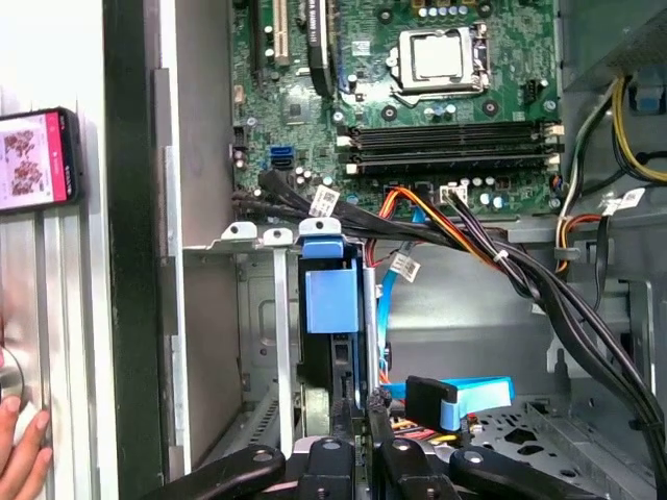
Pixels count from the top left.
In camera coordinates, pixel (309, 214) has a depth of 25 cm.
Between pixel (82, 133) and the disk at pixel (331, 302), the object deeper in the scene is pixel (82, 133).
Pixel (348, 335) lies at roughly 18 cm from the camera.
